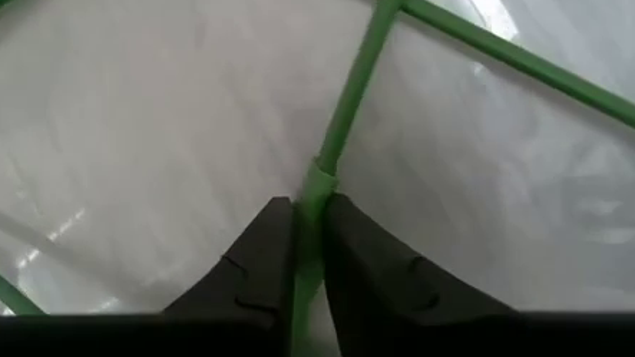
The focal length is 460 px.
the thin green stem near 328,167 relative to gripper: right by 0.00 metres, up by 0.01 metres and forward by 0.01 metres
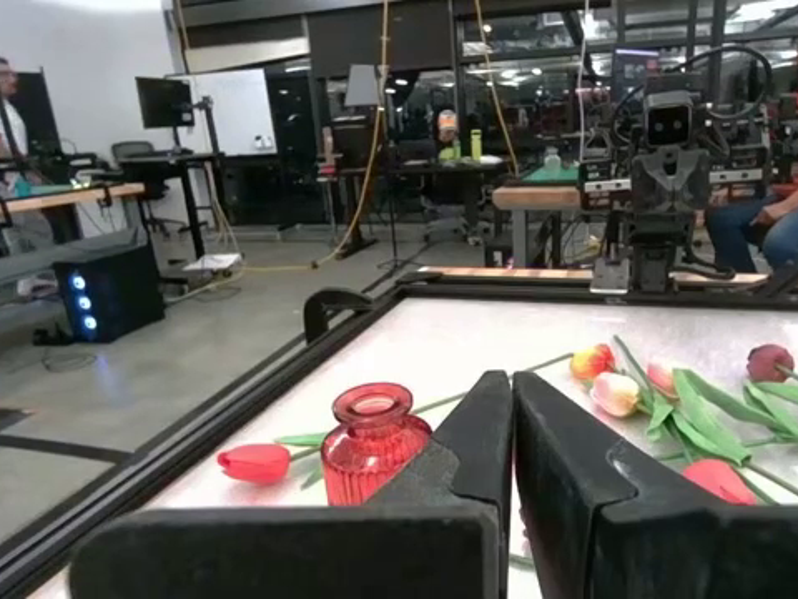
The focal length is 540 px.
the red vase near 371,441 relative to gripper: left by 0.05 metres, down by 0.07 metres and forward by 0.09 metres
